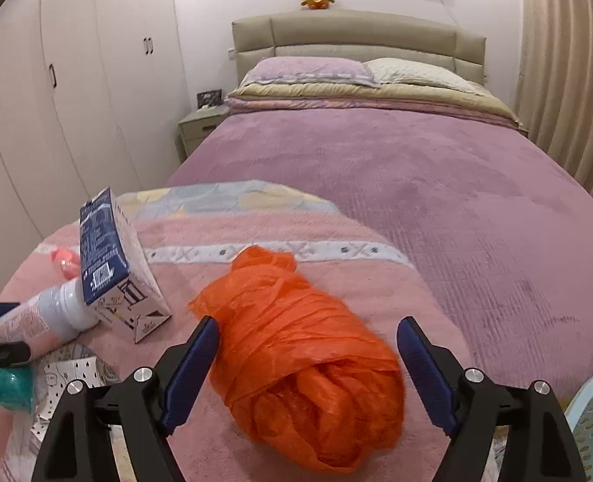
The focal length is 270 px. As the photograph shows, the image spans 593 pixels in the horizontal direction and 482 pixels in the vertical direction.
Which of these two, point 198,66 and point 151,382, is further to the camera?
point 198,66

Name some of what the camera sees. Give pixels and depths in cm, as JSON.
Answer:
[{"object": "carton", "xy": [112, 265], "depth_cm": 12.3}]

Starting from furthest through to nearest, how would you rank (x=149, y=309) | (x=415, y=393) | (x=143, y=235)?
(x=143, y=235)
(x=149, y=309)
(x=415, y=393)

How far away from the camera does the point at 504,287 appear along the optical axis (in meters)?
0.36

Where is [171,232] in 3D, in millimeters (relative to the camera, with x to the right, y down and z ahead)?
(-121, -9, 236)

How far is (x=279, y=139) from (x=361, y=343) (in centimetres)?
89.8

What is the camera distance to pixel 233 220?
0.24 meters

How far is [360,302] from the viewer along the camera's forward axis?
16.3cm

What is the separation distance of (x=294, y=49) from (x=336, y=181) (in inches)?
55.19

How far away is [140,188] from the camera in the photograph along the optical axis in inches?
55.86

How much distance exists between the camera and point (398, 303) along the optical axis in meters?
0.16

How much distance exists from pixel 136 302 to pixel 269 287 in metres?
0.09

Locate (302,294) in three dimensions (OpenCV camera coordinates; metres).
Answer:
(0.002, 0.022, 0.110)

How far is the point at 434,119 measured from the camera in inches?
40.94

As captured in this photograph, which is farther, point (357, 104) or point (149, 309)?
point (357, 104)

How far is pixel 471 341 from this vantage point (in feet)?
0.99

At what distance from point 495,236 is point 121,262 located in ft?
2.02

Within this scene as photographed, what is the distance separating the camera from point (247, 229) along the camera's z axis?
0.22 metres
